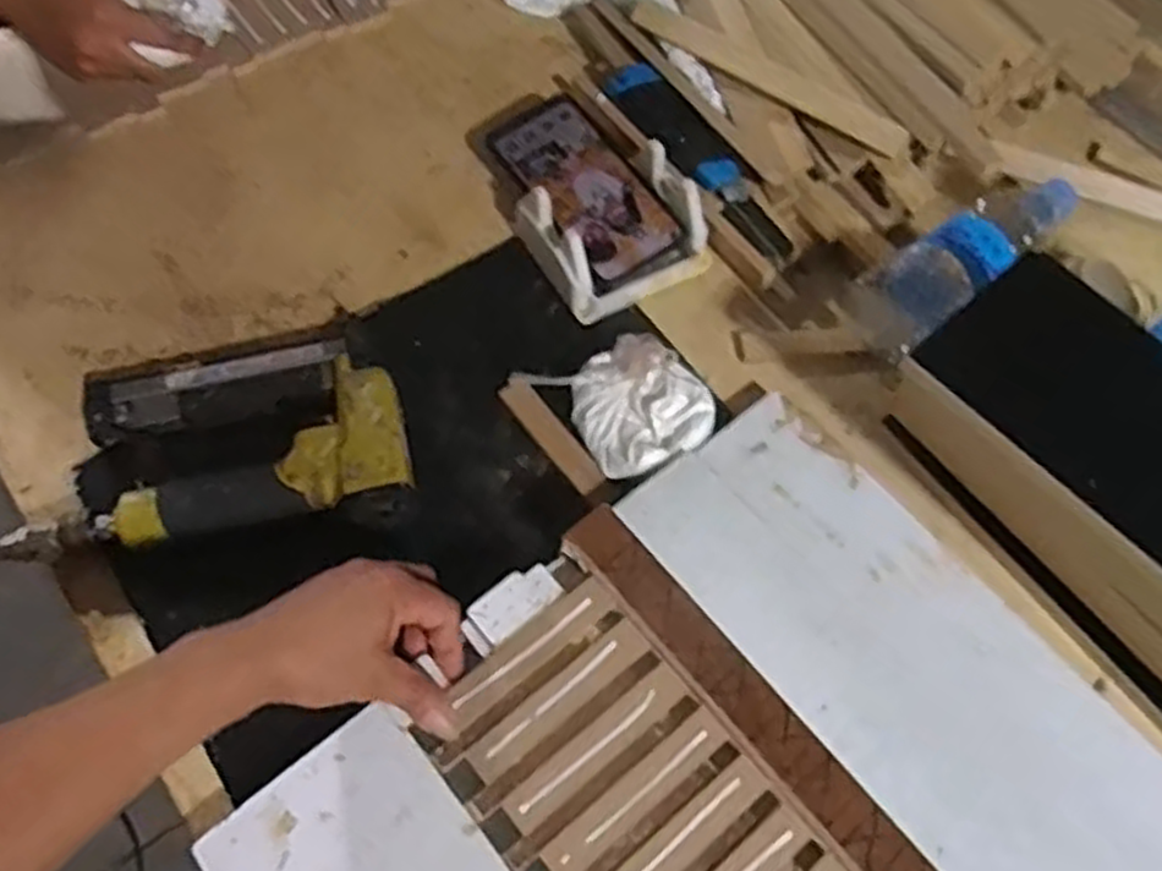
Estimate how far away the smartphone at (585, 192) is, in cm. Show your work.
Edges: (525, 109), (648, 265)
True span across the line of sight ≈ 14.3 cm
Span in pixels = √((648 − 525)² + (265 − 109)²) = 199 px
Focal length ≈ 910 px
Distance = focal length × true span / span in pixels = 910 × 14.3 / 199 = 65.4 cm
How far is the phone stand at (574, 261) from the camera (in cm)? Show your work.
Edges: (537, 265), (699, 190)
True span across the line of sight ≈ 12.7 cm
Span in pixels = √((699 − 537)² + (265 − 190)²) = 179 px
Distance = focal length × true span / span in pixels = 910 × 12.7 / 179 = 64.6 cm
